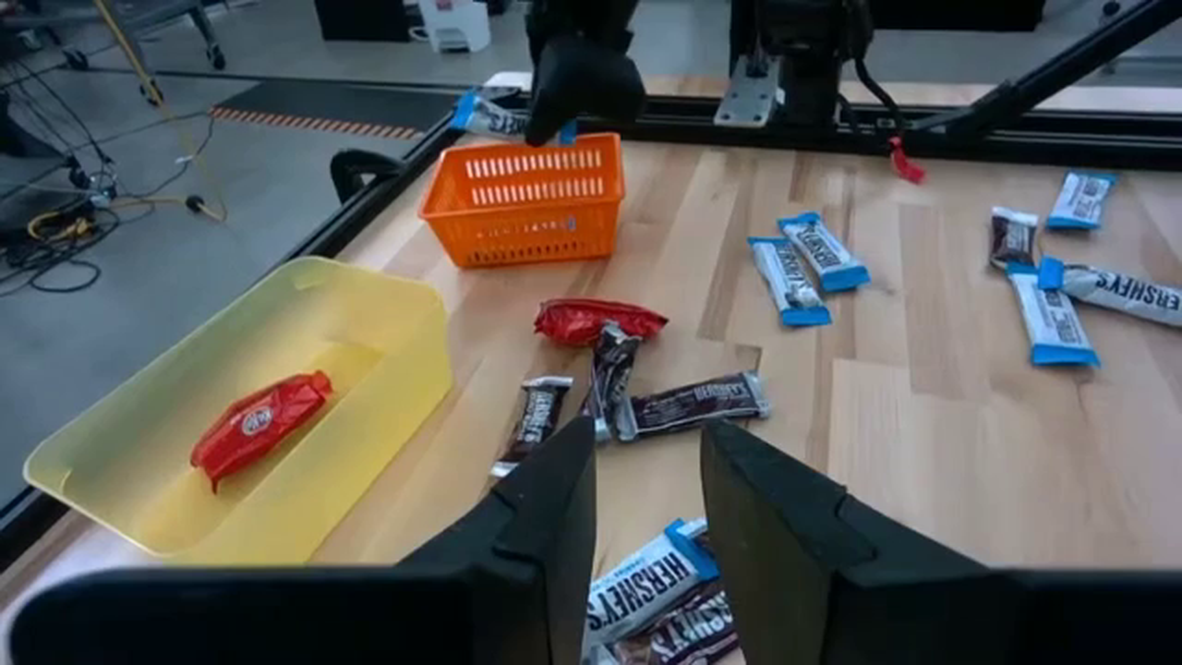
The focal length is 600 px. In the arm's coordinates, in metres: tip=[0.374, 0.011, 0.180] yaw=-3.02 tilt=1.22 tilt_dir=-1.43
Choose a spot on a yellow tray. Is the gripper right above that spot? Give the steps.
Yellow tray: at (338, 320)
Spot straight below the gripper: below the image
Error right in the image ≈ -0.197 m
Error up in the image ≈ 0.250 m
Image right, in the arm's axes = (cos(yaw), sin(yaw)) = (cos(-3.02), sin(-3.02)) = (-0.993, -0.121)
Image up, in the arm's axes = (-sin(yaw), cos(yaw)) = (0.121, -0.993)
Move = error right · image right + error up · image up = -0.197 · (-0.993, -0.121) + 0.250 · (0.121, -0.993) = (0.226, -0.224) m
Target = tip + move = (0.374, 0.011) + (0.226, -0.224) = (0.600, -0.213) m
Length of the move = √(0.226² + (-0.224)²) = 0.318 m
Lined up (within 0.02 m)? 0.318 ≥ 0.02, so no
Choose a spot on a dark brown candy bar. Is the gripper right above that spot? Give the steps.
Dark brown candy bar: at (675, 409)
Spot straight below the gripper: below the image
Error right in the image ≈ 0.023 m
Error up in the image ≈ 0.165 m
Image right, in the arm's axes = (cos(yaw), sin(yaw)) = (cos(-3.02), sin(-3.02)) = (-0.993, -0.121)
Image up, in the arm's axes = (-sin(yaw), cos(yaw)) = (0.121, -0.993)
Move = error right · image right + error up · image up = 0.023 · (-0.993, -0.121) + 0.165 · (0.121, -0.993) = (-0.003, -0.167) m
Target = tip + move = (0.374, 0.011) + (-0.003, -0.167) = (0.371, -0.156) m
Length of the move = √((-0.003)² + (-0.167)²) = 0.167 m
Lined up (within 0.02 m)? 0.167 ≥ 0.02, so no
